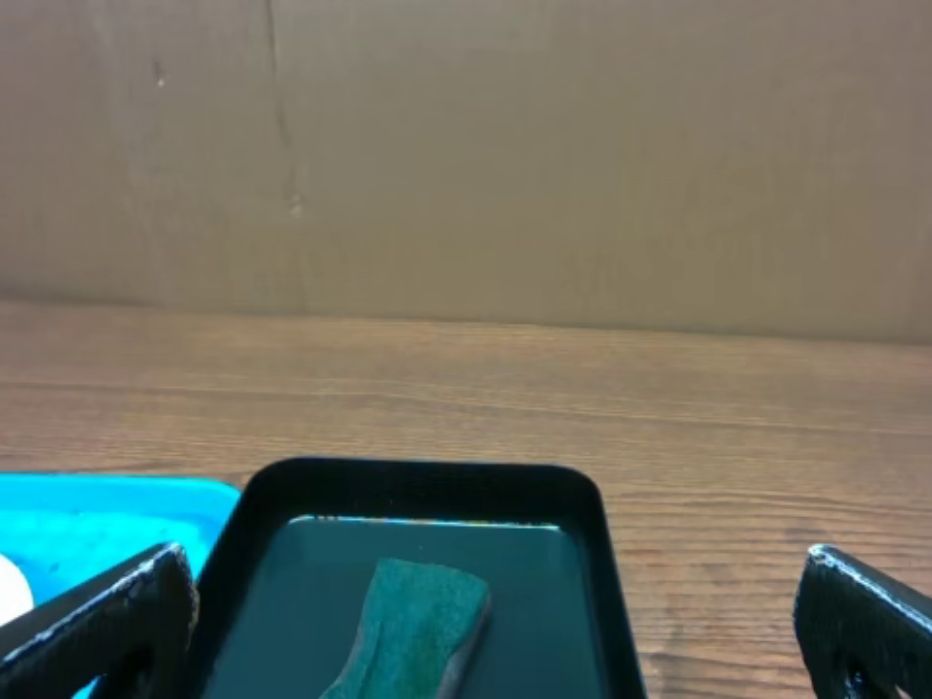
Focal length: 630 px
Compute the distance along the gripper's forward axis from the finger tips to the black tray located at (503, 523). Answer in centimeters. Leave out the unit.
21.7
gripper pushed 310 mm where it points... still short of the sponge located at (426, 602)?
Nope
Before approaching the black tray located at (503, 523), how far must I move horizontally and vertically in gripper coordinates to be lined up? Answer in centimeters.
0.6 to the right; 17.2 down
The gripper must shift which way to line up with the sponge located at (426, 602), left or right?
left
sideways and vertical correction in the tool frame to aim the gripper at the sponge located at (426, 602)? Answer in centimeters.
3.0 to the left; 15.0 down
